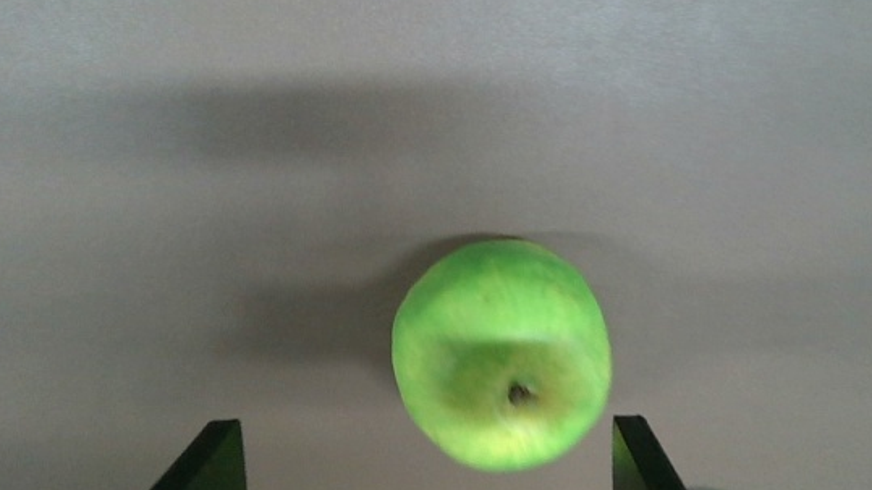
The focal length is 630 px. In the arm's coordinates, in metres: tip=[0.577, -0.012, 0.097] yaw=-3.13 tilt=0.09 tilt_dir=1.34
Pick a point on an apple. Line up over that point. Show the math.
Apple: at (502, 353)
Spot straight below the gripper: (437, 361)
Gap right in the image ≈ 0.021 m
Gap up in the image ≈ 0.005 m
Image right, in the arm's axes = (cos(yaw), sin(yaw)) = (cos(-3.13), sin(-3.13)) = (-1.000, -0.012)
Image up, in the arm's axes = (-sin(yaw), cos(yaw)) = (0.012, -1.000)
Move = gap right · image right + gap up · image up = 0.021 · (-1.000, -0.012) + 0.005 · (0.012, -1.000) = (-0.021, -0.005) m
Goal = tip + move = (0.577, -0.012) + (-0.021, -0.005) = (0.556, -0.017) m
Distance to move = √((-0.021)² + (-0.005)²) = 0.022 m
Lined up before the move (within 0.02 m)? 0.022 ≥ 0.02, so no
